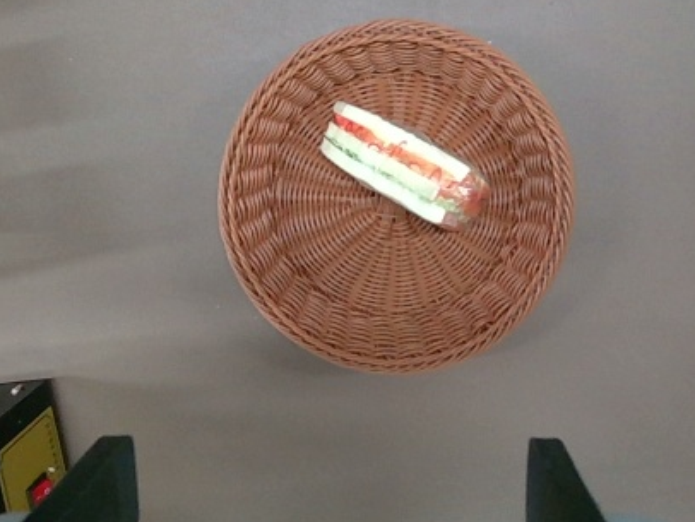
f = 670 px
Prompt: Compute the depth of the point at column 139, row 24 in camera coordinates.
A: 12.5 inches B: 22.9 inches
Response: B

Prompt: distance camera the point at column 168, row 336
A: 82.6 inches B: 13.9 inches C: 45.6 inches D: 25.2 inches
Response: D

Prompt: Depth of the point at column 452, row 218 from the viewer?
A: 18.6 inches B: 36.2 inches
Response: A

